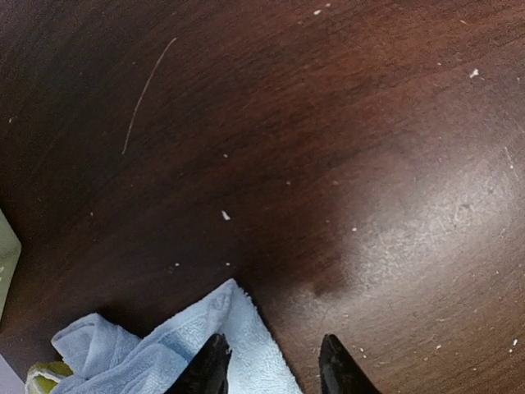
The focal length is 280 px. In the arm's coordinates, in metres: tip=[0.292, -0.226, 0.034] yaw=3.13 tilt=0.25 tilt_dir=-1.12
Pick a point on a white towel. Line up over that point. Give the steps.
White towel: pixel (110, 361)
Going straight down, the gripper lands at: (278, 310)
Offset right in the picture ≈ -0.087 m
Offset up in the picture ≈ -0.034 m
Picture right, in the arm's axes = (cos(yaw), sin(yaw)) = (cos(3.13), sin(3.13)) = (-1.000, 0.012)
Picture up, in the arm's axes = (-sin(yaw), cos(yaw)) = (-0.012, -1.000)
Move = offset right * picture right + offset up * picture up = -0.087 * (-1.000, 0.012) + (-0.034) * (-0.012, -1.000) = (0.087, 0.033) m
Goal = tip + move = (0.292, -0.226) + (0.087, 0.033) = (0.379, -0.193) m
Distance to move = sqrt(0.087^2 + 0.033^2) = 0.093 m
Already lined up (within 0.02 m)? 0.093 >= 0.02, so no
